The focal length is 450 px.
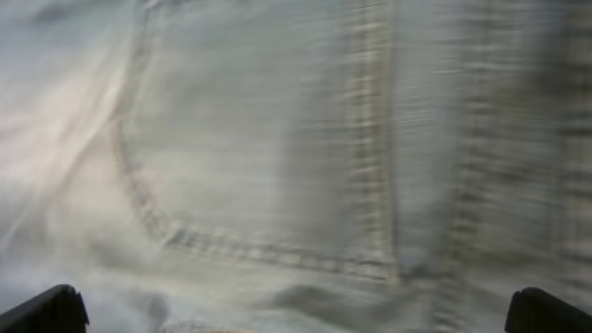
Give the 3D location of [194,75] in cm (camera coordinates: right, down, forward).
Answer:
(-4.9, -4.4, 21.8)

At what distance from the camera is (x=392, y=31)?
0.180 m

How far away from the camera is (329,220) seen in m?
0.216

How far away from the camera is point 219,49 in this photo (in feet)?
0.688

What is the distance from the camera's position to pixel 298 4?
190mm

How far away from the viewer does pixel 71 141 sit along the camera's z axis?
0.261 m

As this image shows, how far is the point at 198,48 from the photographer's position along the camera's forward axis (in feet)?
0.699

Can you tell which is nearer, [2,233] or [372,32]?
[372,32]

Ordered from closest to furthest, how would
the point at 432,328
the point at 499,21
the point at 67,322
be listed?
the point at 67,322 → the point at 499,21 → the point at 432,328

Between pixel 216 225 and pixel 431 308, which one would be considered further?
pixel 216 225

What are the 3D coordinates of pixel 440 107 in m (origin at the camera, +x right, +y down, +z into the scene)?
(0.059, -0.024, 0.183)

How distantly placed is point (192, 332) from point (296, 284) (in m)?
0.079

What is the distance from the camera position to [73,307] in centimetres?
9.2

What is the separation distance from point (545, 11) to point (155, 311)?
0.253 metres

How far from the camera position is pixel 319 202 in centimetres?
21.5

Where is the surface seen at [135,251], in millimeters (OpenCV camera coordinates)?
(-94, 50, 267)

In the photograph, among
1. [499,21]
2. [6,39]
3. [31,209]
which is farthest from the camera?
[31,209]

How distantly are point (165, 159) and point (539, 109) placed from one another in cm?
17.7

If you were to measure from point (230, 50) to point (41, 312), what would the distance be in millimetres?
151

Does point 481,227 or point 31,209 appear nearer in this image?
point 481,227

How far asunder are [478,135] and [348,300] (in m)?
0.101

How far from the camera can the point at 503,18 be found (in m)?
0.165

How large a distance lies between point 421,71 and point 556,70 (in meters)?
0.048
